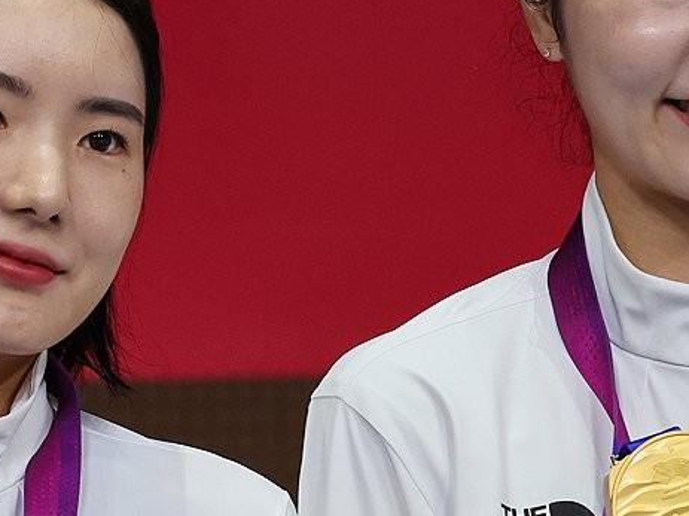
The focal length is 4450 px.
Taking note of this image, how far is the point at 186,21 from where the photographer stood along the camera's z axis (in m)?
7.33

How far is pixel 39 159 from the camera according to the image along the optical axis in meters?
4.29

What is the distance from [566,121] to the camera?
4998mm

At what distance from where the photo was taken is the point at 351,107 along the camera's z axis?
736 centimetres

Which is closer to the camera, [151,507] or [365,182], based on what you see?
[151,507]

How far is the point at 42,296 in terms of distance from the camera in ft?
14.2

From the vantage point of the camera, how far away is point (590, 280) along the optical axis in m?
4.55

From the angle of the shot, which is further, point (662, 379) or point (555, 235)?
point (555, 235)

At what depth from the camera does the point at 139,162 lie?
14.9 feet

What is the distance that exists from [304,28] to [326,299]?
17.8 inches

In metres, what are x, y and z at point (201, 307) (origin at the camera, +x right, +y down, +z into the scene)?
(-0.24, 0.08, 7.37)

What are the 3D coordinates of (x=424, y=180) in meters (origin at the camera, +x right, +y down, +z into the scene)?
(0.13, -0.13, 7.39)

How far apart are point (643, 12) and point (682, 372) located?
1.21ft

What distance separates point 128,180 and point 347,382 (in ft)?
0.98

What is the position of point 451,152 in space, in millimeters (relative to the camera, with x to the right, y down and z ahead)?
(179, -176, 7407)

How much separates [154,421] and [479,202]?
655 millimetres

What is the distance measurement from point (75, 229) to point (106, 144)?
0.55 ft

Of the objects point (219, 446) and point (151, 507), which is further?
point (219, 446)

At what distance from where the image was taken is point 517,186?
7443 millimetres

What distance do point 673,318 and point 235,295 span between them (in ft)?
9.85

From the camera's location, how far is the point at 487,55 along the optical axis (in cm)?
740
